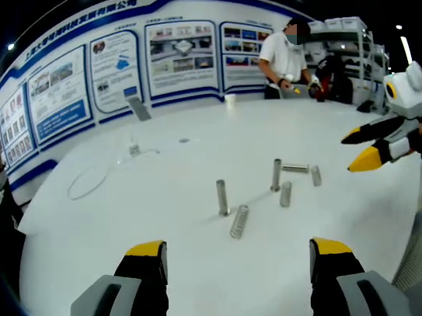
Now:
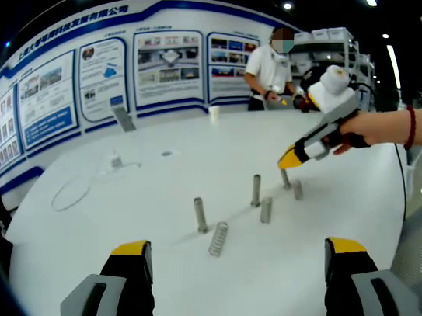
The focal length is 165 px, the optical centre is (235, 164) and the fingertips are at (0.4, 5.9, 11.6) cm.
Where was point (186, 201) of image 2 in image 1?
[206, 185]
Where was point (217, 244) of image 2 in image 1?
[238, 227]
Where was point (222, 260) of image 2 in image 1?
[243, 242]
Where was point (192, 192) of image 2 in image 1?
[212, 176]
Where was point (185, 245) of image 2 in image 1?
[206, 227]
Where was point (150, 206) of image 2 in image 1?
[170, 191]
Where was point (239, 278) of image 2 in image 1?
[260, 260]
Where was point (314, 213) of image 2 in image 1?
[331, 199]
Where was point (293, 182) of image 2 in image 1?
[311, 168]
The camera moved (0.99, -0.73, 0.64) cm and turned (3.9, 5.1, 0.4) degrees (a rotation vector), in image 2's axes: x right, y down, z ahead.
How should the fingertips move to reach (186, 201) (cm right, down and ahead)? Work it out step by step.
Match in image 1: (206, 185)
Lens distortion: small
Without the rotation = (206, 185) rotated by (-3.9, -5.1, -0.4) degrees = (190, 197)
Disparity in x = 190 - 186 = 4 px, too small to triangulate
Estimated depth: about 29.1 cm
Right of the camera: about -8.9 cm
Down from the camera: about 6.8 cm
From the fingertips = (right, down, depth) - fingertips = (-8.9, 6.8, 29.1) - (0.4, 5.9, 11.6) = (-9.3, 0.9, 17.5) cm
If I closed now, would that point be between the fingertips? no
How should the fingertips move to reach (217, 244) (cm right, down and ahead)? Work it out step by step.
Match in image 1: (238, 227)
Lens distortion: small
Without the rotation = (238, 227) rotated by (-3.9, -5.1, -0.4) degrees = (224, 240)
Disparity in x = 224 - 217 = 7 px, too small to triangulate
Estimated depth: about 19.9 cm
Right of the camera: about -2.3 cm
Down from the camera: about 10.6 cm
From the fingertips = (right, down, depth) - fingertips = (-2.3, 10.6, 19.9) - (0.4, 5.9, 11.6) = (-2.7, 4.7, 8.3) cm
If I closed now, would that point be between the fingertips? no
